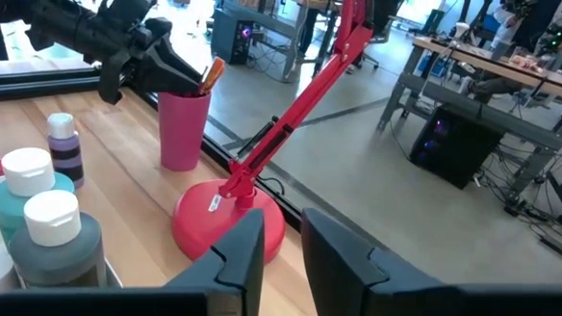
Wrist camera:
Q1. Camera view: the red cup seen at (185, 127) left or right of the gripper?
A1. Left for the red cup seen at (185, 127).

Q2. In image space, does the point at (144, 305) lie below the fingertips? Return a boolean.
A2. True.

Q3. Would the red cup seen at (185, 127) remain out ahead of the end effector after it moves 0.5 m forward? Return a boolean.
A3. False

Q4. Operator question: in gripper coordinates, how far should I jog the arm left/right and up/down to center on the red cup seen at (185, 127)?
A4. Move the gripper 0.117 m to the left and 0.045 m down.

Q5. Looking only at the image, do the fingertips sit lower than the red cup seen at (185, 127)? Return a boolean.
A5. True.

